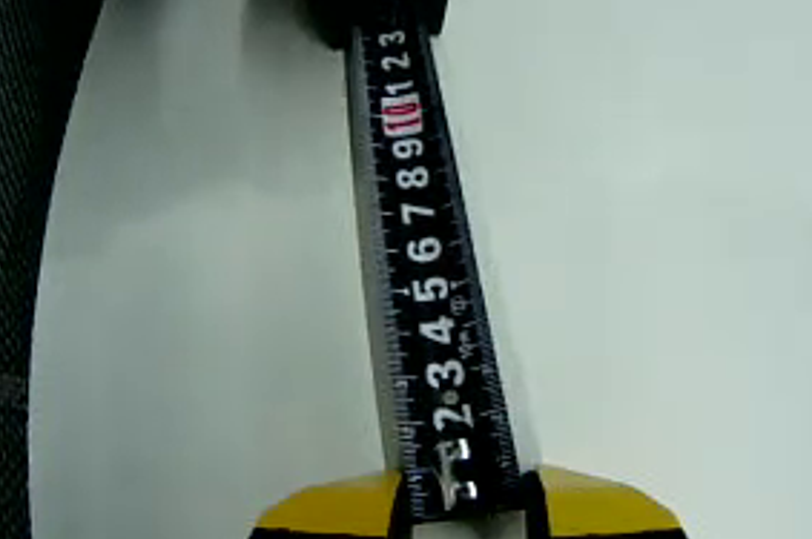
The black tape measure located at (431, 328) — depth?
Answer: 131mm
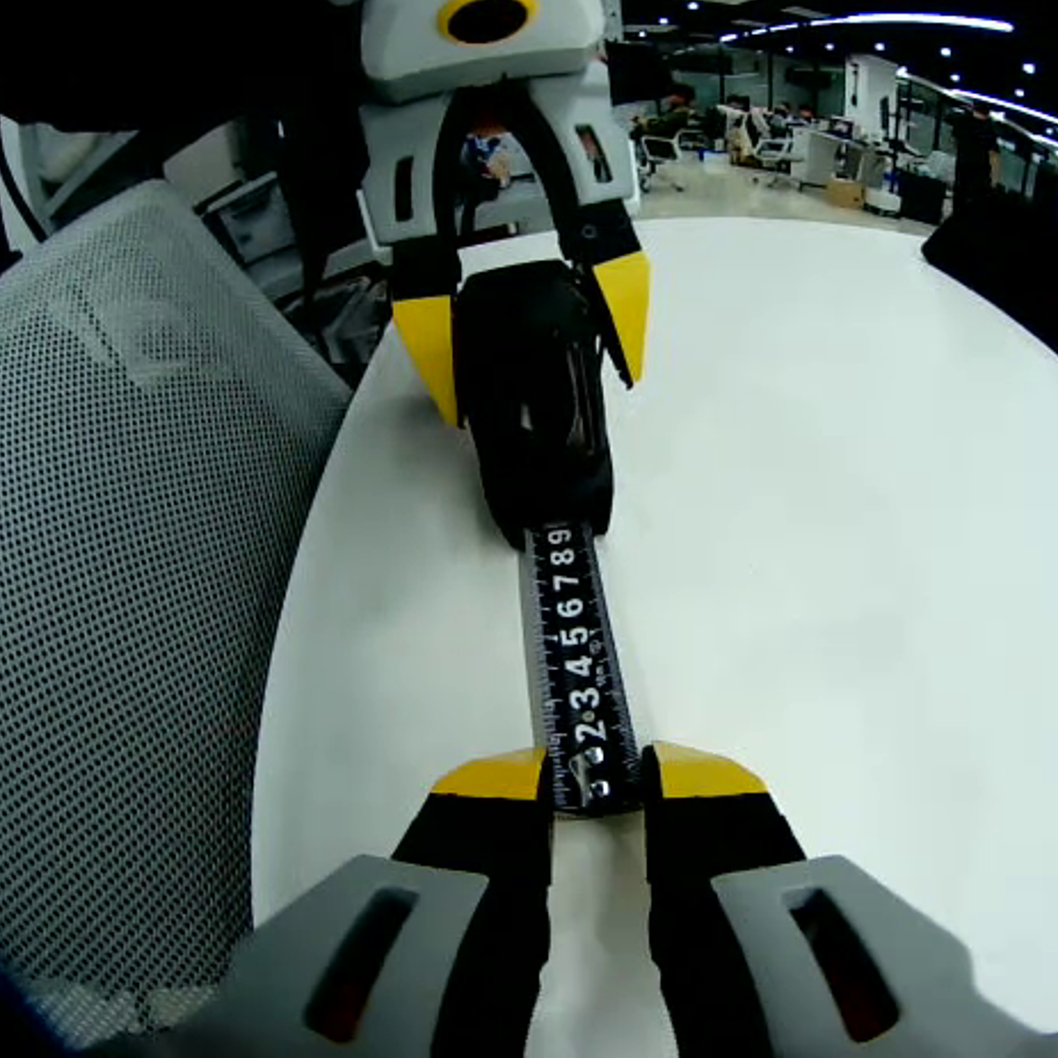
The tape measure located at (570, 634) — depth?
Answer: 144mm
